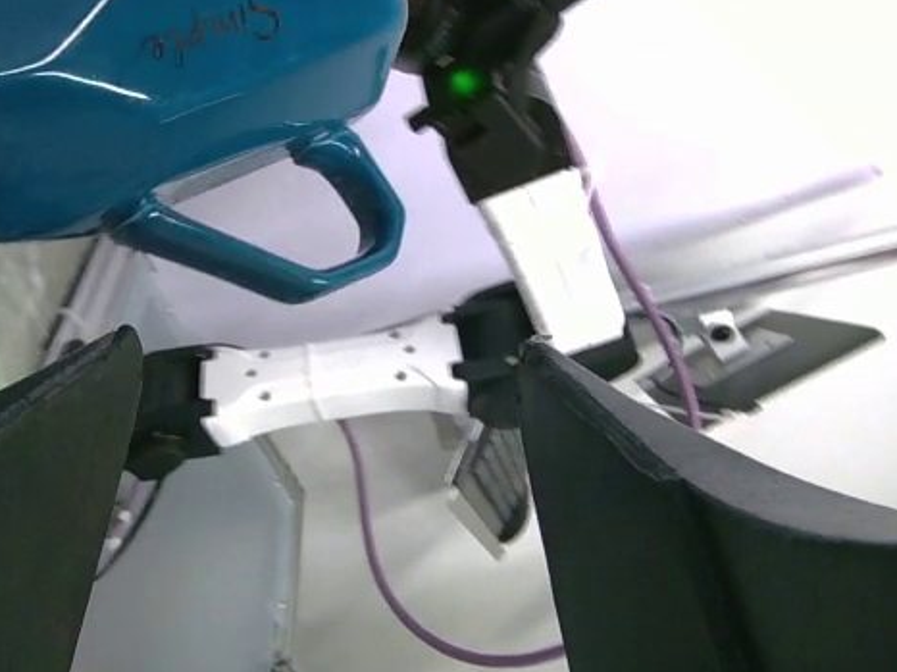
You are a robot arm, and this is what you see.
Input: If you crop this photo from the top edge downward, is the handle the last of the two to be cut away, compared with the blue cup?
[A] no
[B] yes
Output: [B] yes
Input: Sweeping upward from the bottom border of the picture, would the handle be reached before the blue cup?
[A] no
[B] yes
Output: [B] yes
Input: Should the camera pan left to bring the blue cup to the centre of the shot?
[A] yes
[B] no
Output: [A] yes
